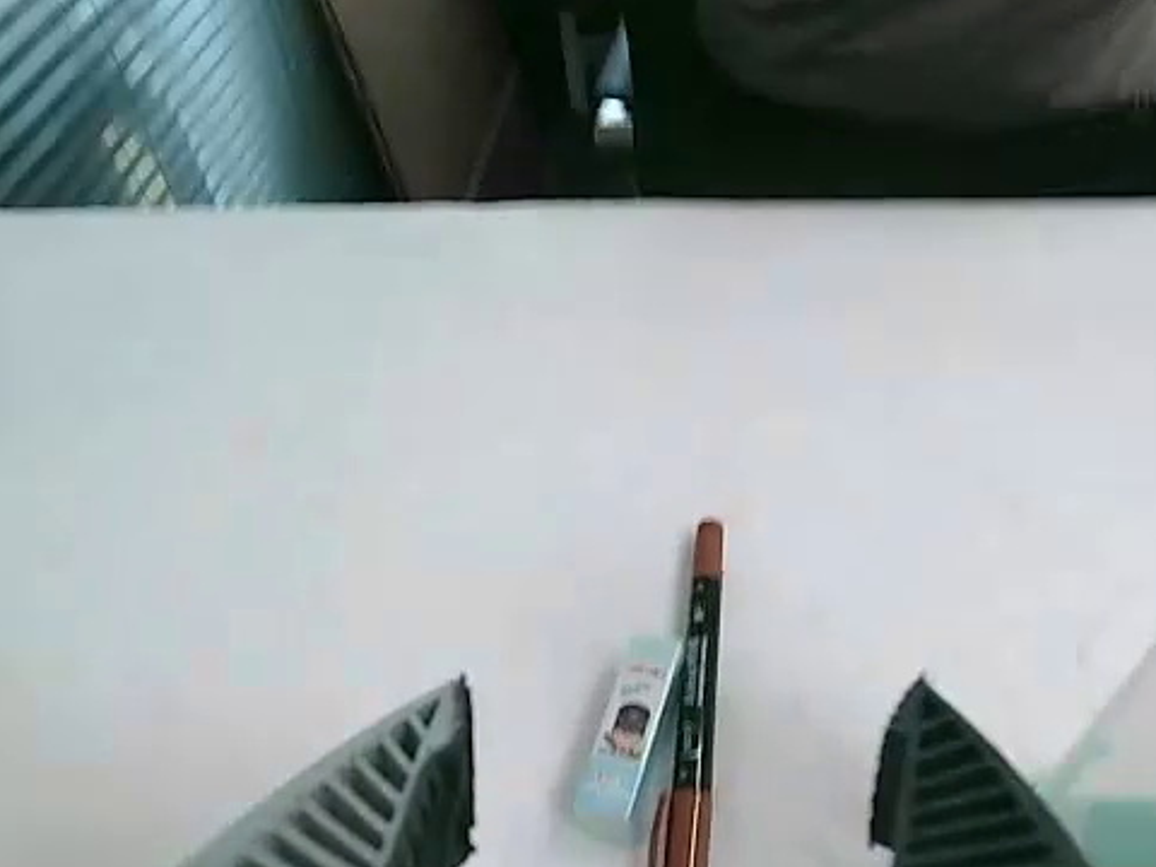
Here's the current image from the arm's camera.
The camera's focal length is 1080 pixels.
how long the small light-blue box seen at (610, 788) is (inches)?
2.4 inches

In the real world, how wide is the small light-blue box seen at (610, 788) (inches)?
0.7 inches

